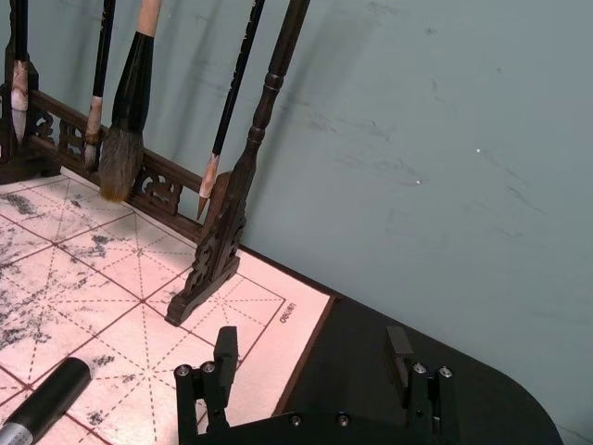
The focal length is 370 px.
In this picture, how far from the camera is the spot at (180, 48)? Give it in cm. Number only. 39.9
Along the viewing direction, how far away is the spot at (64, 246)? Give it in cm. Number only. 32.8
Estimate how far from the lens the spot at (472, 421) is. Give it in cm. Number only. 31.0
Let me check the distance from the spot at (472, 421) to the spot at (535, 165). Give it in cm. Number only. 23.6
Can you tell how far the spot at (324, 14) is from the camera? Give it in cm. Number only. 34.7
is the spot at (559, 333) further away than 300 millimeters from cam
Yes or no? Yes
